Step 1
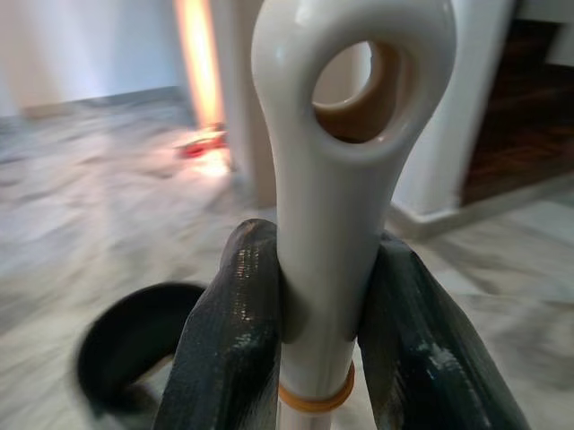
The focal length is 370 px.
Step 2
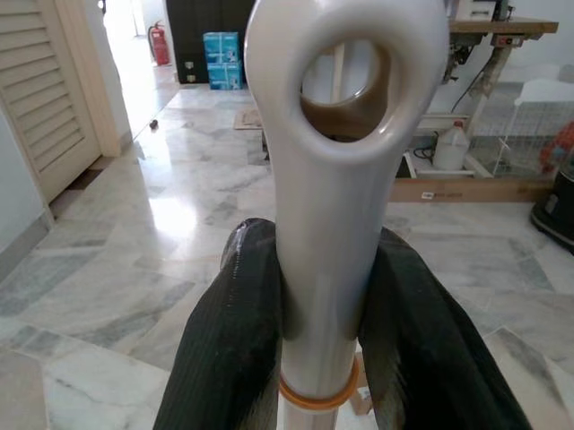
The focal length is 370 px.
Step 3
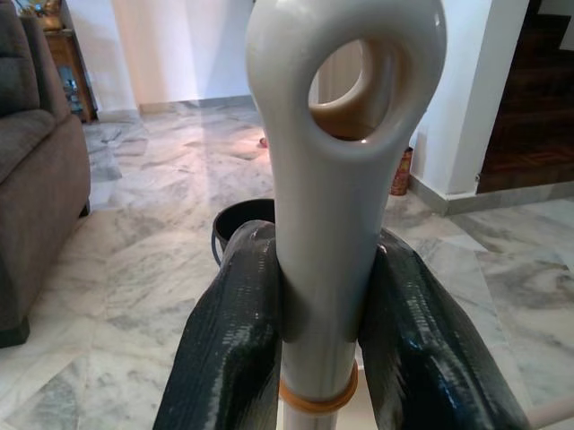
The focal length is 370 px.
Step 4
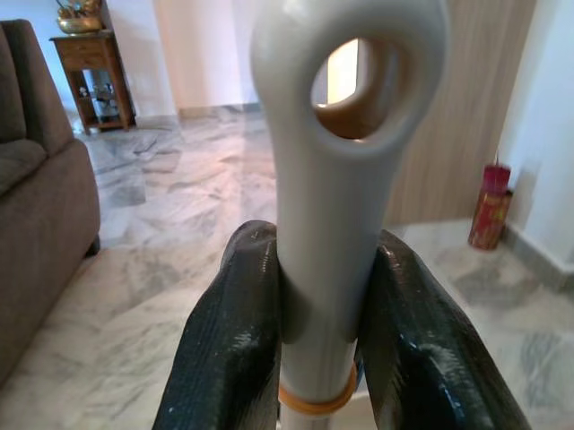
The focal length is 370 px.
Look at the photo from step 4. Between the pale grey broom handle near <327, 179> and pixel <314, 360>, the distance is 48 mm.
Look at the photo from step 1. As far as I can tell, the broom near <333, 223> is 64 mm from the camera.
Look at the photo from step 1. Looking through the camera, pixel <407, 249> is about 78 mm away.
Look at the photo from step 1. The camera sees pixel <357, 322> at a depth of 85 mm.
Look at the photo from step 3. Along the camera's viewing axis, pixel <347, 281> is 72 mm out.
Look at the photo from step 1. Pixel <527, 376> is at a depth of 844 mm.
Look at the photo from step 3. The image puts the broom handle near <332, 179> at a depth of 60 mm.
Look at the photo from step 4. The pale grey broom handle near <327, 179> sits 60 mm from the camera.
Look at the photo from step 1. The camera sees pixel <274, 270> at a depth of 71 mm.
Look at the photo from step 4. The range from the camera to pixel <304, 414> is 96 mm.
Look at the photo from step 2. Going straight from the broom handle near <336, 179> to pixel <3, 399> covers 1118 mm.
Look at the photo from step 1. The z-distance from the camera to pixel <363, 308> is 83 mm.
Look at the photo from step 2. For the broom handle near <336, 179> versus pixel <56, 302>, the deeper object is pixel <56, 302>.
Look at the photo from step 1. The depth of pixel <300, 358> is 89 mm.
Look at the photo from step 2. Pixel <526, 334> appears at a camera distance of 1007 mm.
